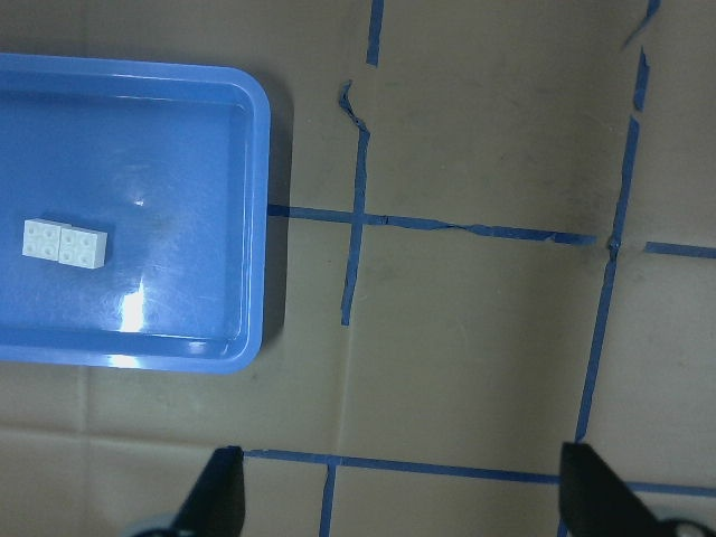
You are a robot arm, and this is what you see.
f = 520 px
greater camera distance (the surface at 417,21, the surface at 106,509): The surface at 106,509.
true distance the surface at 445,479 to the surface at 417,21: 42.9 centimeters.
distance from camera to the surface at 309,213: 47.2 centimeters.
estimated depth of the surface at 206,43: 45.0 centimeters.
the surface at 92,46 distance to camera: 45.2 centimeters.
